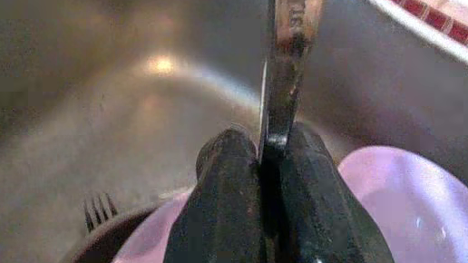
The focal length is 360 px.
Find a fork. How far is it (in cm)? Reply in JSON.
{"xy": [101, 211], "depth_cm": 24.1}
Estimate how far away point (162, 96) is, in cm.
31.0
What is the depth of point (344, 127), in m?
0.318
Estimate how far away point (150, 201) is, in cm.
25.6
